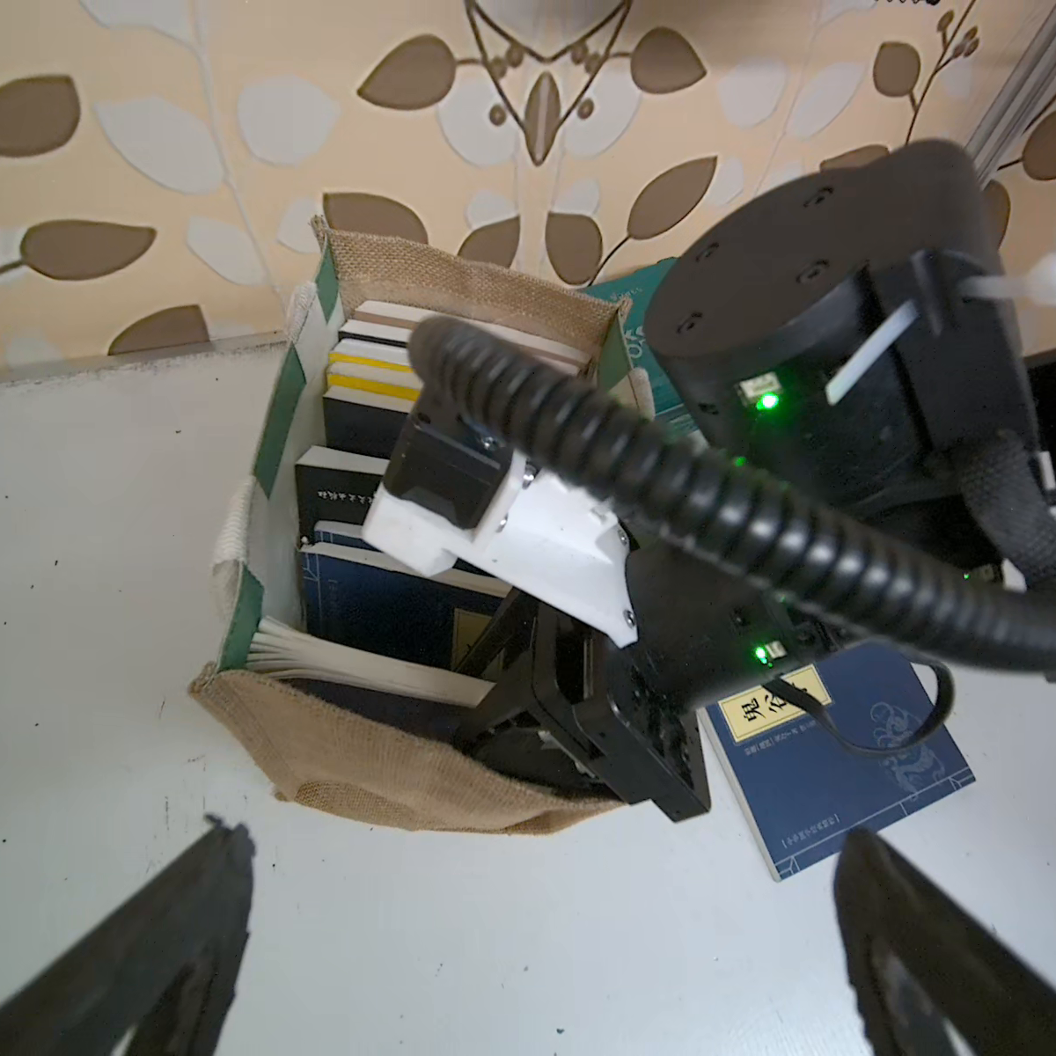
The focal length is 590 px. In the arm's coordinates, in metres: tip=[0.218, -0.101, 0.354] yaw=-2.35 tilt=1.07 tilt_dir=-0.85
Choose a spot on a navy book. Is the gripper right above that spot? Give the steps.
Navy book: pixel (813, 789)
Spot straight below the gripper: (477, 930)
Gap right in the picture: about 0.244 m
Gap up in the picture: about 0.081 m
Picture right, in the arm's axes = (cos(yaw), sin(yaw)) = (cos(-2.35), sin(-2.35)) = (-0.703, -0.711)
Picture up, in the arm's axes = (-sin(yaw), cos(yaw)) = (0.711, -0.703)
Move = gap right * picture right + gap up * picture up = 0.244 * (-0.703, -0.711) + 0.081 * (0.711, -0.703) = (-0.114, -0.230) m
New position = tip + move = (0.218, -0.101) + (-0.114, -0.230) = (0.104, -0.331) m
Length of the move = sqrt((-0.114)^2 + (-0.230)^2) = 0.257 m
Lined up (within 0.02 m)? 0.257 >= 0.02, so no
